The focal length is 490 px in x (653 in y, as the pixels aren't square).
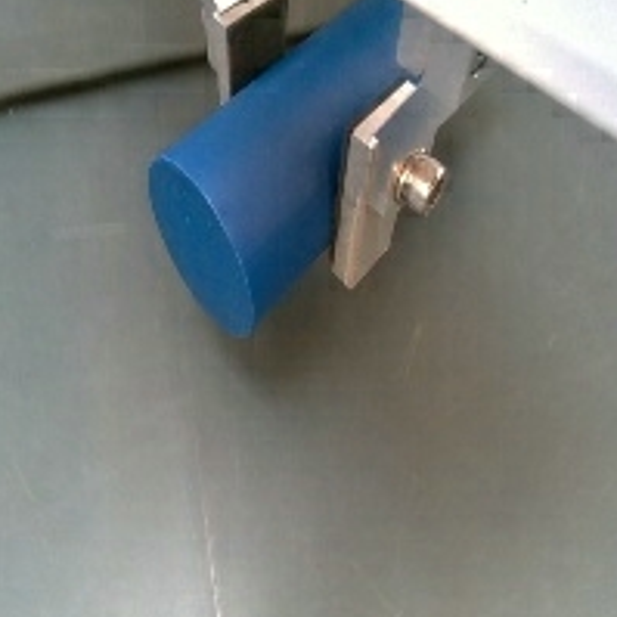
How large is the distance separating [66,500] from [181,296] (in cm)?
6.1

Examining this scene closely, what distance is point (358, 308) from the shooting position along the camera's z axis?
0.168 m

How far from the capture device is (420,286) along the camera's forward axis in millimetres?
173

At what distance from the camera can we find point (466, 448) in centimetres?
14.7

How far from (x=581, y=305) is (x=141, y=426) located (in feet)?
0.488

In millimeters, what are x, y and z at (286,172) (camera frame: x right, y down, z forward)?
(-6, -26, 123)

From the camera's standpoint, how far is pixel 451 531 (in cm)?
13.5

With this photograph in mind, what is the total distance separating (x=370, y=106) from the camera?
11.7 centimetres

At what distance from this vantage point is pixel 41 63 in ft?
0.683

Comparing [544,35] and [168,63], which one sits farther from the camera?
[168,63]

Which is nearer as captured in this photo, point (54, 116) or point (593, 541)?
point (593, 541)

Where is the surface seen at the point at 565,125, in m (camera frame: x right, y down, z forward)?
(0.111, -0.059, 0.216)

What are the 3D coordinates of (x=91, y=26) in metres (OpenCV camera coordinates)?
(-0.098, -0.096, 0.210)

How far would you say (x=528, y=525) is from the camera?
137 millimetres

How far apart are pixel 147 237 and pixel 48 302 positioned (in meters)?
0.039

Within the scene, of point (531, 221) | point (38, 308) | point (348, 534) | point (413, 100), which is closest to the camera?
point (413, 100)

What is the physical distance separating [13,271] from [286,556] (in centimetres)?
12.6

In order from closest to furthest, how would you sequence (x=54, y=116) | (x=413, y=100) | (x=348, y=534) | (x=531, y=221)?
(x=413, y=100)
(x=348, y=534)
(x=531, y=221)
(x=54, y=116)

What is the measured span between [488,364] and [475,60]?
8.2 centimetres

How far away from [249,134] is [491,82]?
0.502 feet

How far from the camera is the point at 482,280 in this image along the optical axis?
0.176m

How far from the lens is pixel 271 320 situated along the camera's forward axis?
16.4cm

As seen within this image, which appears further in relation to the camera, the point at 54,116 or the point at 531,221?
the point at 54,116
